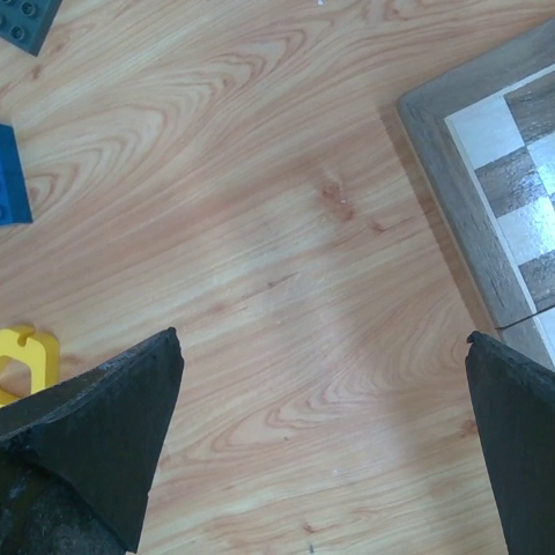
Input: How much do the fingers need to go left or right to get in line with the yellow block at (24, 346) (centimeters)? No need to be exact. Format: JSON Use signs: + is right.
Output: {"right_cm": -20}
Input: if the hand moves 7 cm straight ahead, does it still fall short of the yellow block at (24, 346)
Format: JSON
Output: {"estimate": true}
